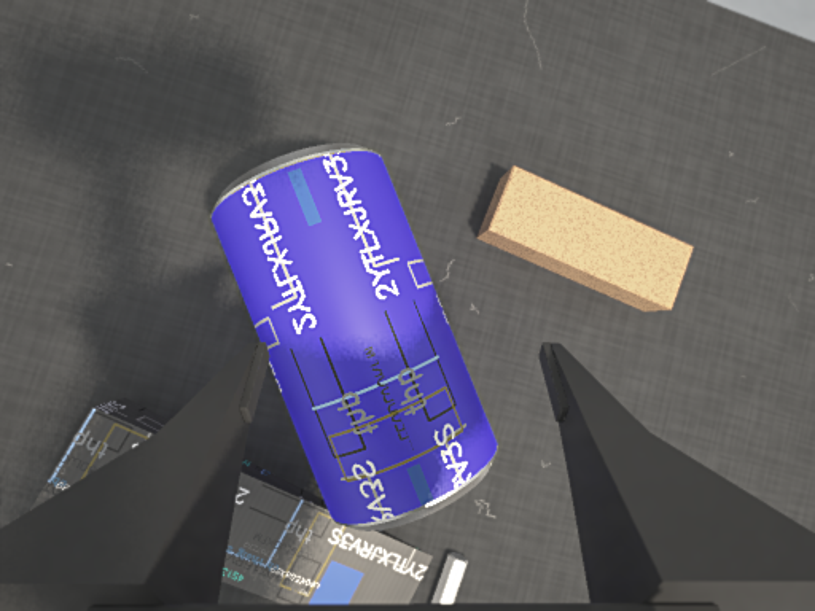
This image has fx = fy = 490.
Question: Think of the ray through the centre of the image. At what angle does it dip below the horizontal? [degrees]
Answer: 83

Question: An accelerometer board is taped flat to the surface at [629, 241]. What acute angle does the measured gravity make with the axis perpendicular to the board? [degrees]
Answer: 0

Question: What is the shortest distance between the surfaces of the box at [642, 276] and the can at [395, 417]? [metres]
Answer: 0.035

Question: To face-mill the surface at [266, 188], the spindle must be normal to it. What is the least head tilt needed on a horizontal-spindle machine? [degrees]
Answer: 73

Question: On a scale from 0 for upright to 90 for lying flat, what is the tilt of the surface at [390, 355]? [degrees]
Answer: 79

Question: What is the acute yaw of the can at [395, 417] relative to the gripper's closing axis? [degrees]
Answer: 68

